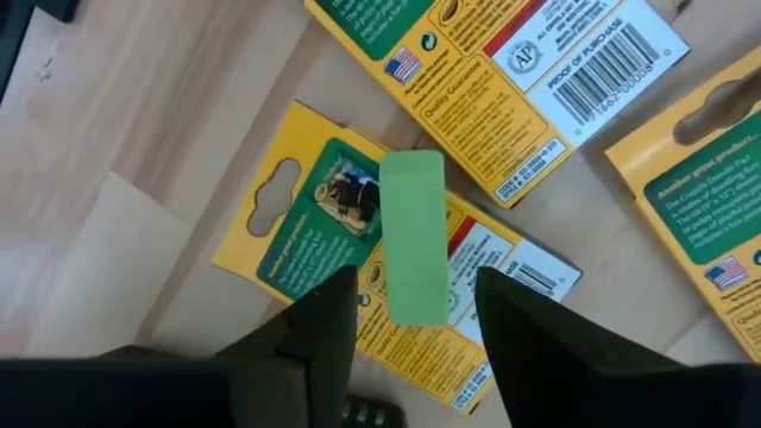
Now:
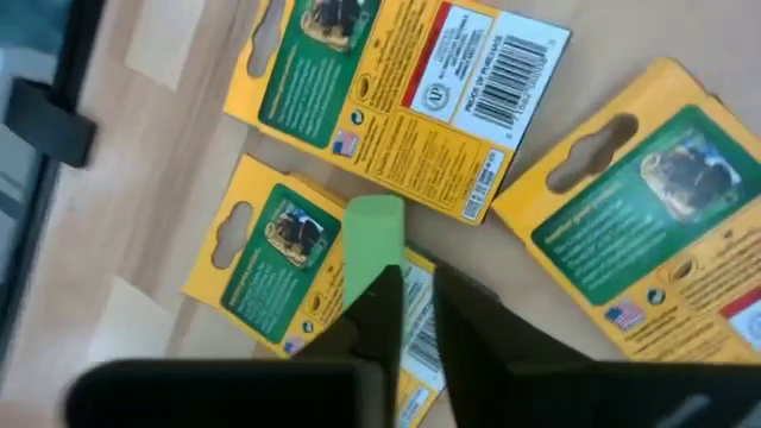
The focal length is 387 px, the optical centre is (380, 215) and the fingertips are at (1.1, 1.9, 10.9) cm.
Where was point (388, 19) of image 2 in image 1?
out of view
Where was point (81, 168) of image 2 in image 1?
[66, 23]
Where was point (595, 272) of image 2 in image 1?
[704, 230]
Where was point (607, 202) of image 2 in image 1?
[733, 157]
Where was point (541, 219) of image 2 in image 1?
[659, 171]
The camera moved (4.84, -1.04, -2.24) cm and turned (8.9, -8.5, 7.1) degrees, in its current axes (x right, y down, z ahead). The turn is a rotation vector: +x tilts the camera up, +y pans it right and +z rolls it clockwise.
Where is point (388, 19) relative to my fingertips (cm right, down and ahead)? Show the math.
In image 1: out of view, so can't triangulate
Depth ~ 13.7 cm
Right of the camera = (x - centre x) * depth / focal length = (388 - 380) * 13.7 / 387 = 0.3 cm
Down from the camera = (y - centre y) * depth / focal length = (19 - 215) * 13.7 / 387 = -6.9 cm
Offset = (right, down, depth) - fingertips = (0.3, -6.9, 13.7) - (1.1, 1.9, 10.9) = (-0.8, -8.8, 2.8) cm
Between the fingers? no
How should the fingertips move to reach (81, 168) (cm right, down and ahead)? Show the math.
In image 1: (66, 23)
Lens distortion: small
With the camera's turn undone = (66, 23) rotated by (-8.9, 8.5, -7.1) degrees = (150, 138)
Shift in x = 150 - 81 = 69 px
Pixels from centre = 150 - 380 = -230 px
Depth = (focal length * move right - pixels from centre * move ahead) / shift = (387 * 4.84 - (-230) * (-2.24)) / 69 = (1873.08 - 515.2) / 69 = 1357.88 / 69 = 19.7 cm
Right of the camera ~ -15.4 cm
Down from the camera ~ -2.4 cm
Offset = (right, down, depth) - fingertips = (-15.4, -2.4, 19.7) - (1.1, 1.9, 10.9) = (-16.5, -4.3, 8.8) cm
Between the fingers? no
